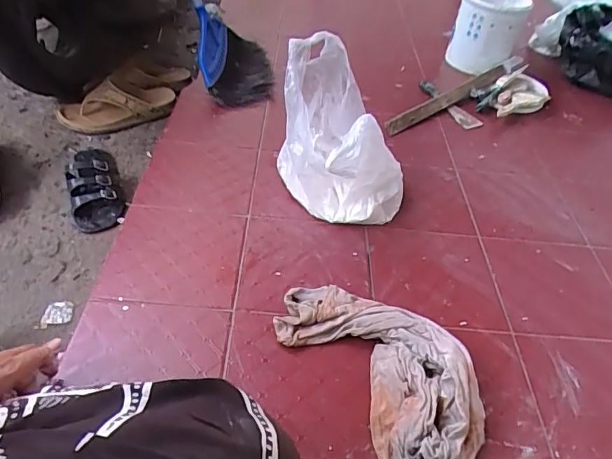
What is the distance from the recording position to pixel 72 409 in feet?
1.412

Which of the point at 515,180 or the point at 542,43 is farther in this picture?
the point at 542,43

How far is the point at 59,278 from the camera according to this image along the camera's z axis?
72.9cm

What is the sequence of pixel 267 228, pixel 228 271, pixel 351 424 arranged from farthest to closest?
pixel 267 228, pixel 228 271, pixel 351 424

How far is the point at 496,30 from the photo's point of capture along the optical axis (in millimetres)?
1308

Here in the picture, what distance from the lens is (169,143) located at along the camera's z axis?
940 millimetres

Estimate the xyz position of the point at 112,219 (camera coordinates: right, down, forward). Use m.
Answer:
(-0.322, -0.017, 0.812)

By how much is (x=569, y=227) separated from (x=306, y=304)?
0.542 m

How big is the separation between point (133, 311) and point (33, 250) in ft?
0.749

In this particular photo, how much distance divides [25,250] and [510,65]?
1.226 m

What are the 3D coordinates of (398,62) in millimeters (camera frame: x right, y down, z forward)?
(228, -414, 1210)

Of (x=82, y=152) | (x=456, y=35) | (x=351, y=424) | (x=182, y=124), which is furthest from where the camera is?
(x=456, y=35)

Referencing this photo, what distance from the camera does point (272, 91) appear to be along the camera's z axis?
3.356ft

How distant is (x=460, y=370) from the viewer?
587mm

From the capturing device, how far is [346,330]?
66.2 cm

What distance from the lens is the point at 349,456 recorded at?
559 millimetres

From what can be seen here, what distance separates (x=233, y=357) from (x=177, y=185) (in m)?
0.348

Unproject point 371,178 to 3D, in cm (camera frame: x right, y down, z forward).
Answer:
(11.0, -8.5, 81.8)

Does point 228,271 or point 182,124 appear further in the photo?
point 182,124

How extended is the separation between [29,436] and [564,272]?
0.778 metres

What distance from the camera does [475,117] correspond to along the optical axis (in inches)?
45.19

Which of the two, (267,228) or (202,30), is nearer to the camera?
(267,228)

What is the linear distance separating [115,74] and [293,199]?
0.519m
